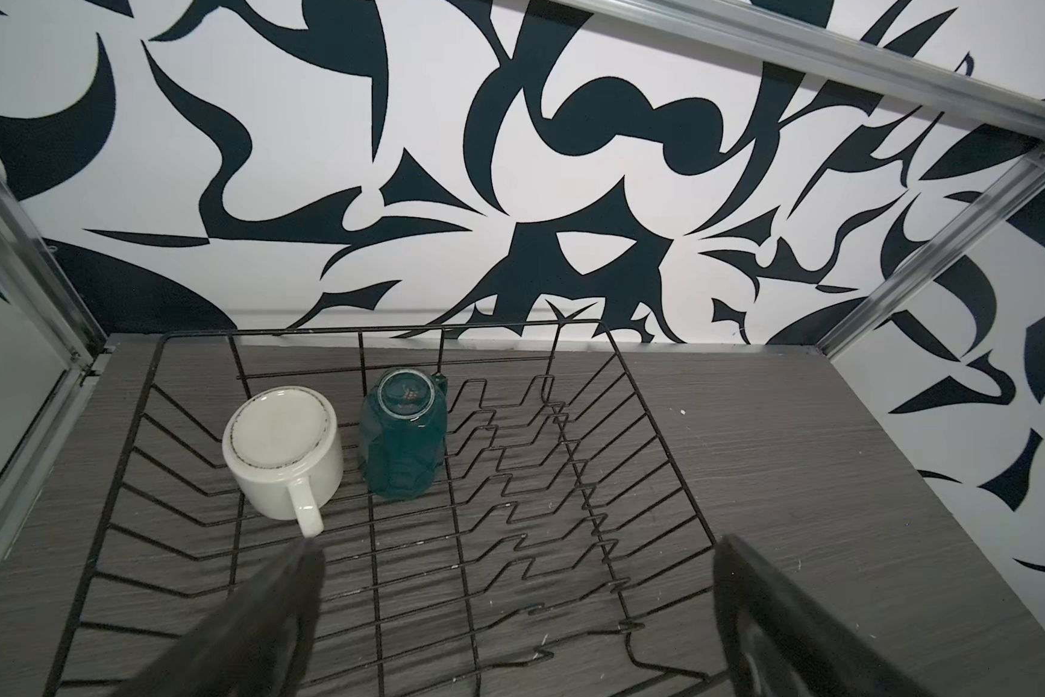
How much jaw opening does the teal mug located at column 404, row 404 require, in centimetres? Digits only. 7.3
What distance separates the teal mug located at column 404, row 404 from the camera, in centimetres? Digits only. 33.1
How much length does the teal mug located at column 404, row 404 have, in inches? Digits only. 4.8
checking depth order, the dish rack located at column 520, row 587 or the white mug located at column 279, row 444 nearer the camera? white mug
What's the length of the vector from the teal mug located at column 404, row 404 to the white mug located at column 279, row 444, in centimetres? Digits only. 10.0
